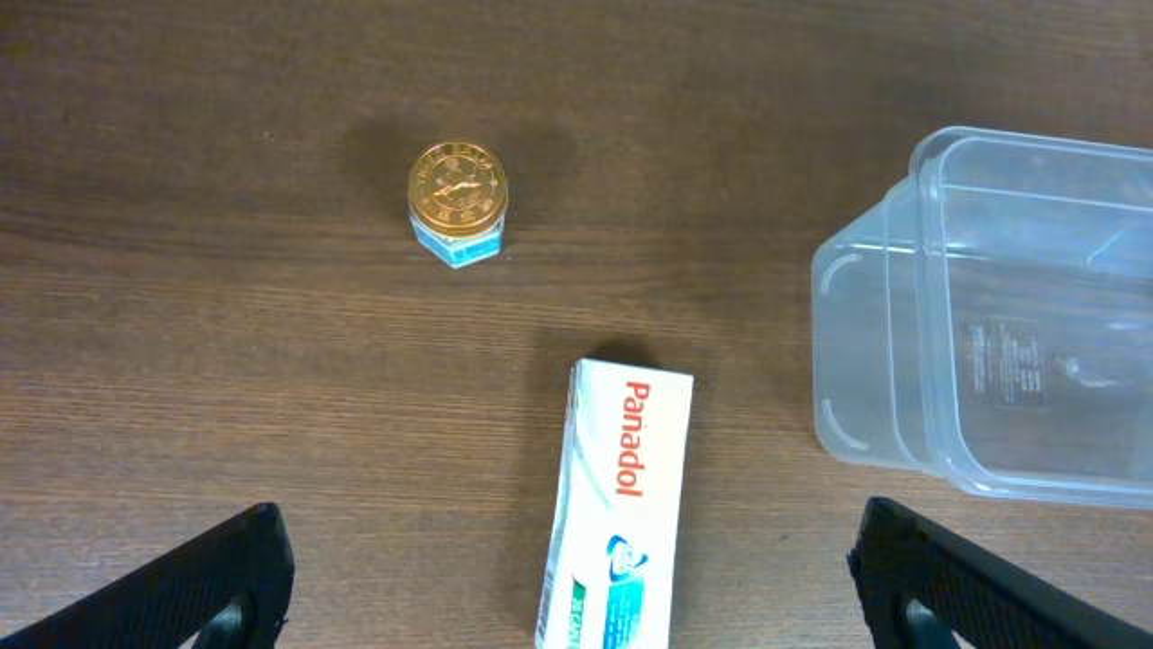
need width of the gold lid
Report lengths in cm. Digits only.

3.8

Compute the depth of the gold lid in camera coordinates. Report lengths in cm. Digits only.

23.5

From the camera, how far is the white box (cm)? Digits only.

23.0

